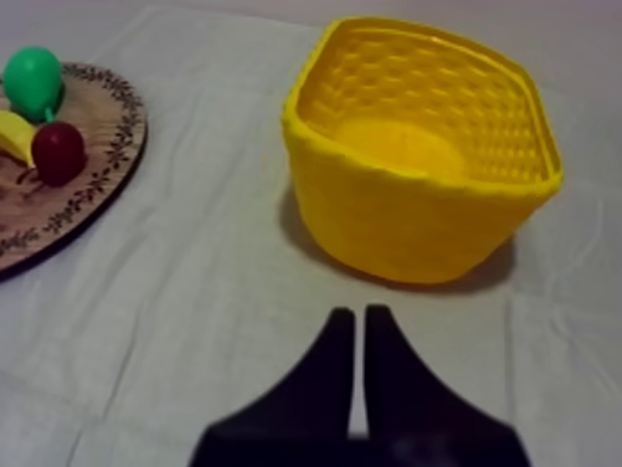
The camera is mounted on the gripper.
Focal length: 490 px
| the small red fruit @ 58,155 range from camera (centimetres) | 31.1 |
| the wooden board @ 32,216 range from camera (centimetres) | 29.7 |
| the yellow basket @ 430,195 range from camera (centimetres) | 25.7 |
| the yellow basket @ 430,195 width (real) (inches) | 6.4 |
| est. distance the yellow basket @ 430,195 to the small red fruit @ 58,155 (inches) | 11.2 |
